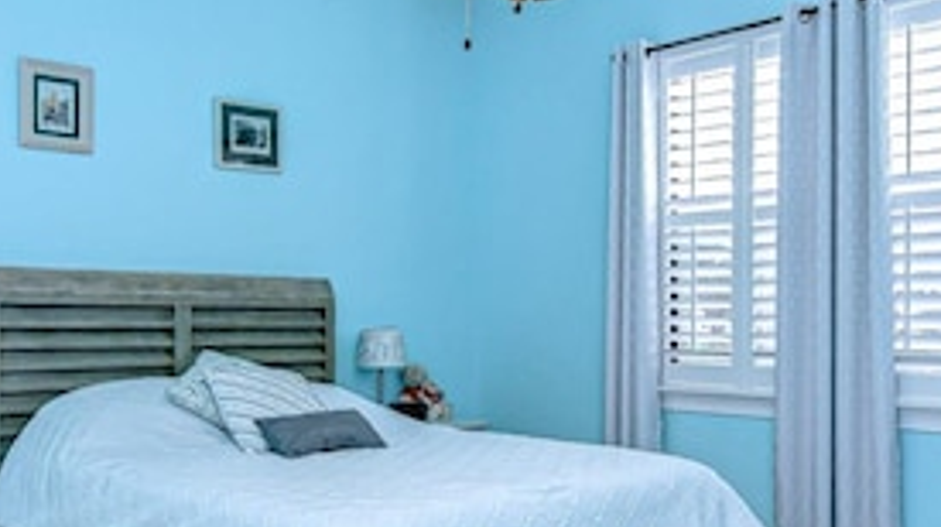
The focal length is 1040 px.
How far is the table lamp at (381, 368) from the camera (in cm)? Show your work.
Opposite edges: (380, 327), (380, 403)
Real size ≈ 33.6 cm
Size in pixels = 403 - 327 = 76 px
Depth = focal length * real size / size in pixels = 1040 * 33.6 / 76 = 459.8 cm
